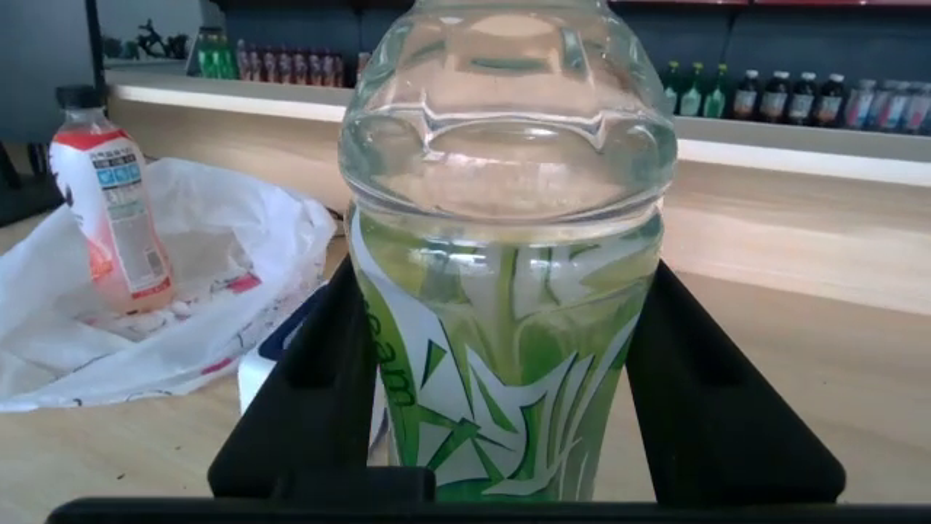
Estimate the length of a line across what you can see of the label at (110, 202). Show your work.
Physical size ≈ 15.2 cm
Endpoints: (87, 134), (141, 295)
Apparent size = sqrt((141 - 87)^2 + (295 - 134)^2) = 170 px
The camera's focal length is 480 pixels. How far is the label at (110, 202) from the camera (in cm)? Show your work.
Distance from the camera = focal length * physical size / apparent size = 480 * 15.2 / 170 = 42.9 cm
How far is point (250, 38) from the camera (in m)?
2.156
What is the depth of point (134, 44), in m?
3.166
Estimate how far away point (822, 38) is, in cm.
163.1
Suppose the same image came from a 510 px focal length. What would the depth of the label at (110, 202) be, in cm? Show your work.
Distance from the camera = focal length * physical size / apparent size = 510 * 15.2 / 170 = 45.6 cm
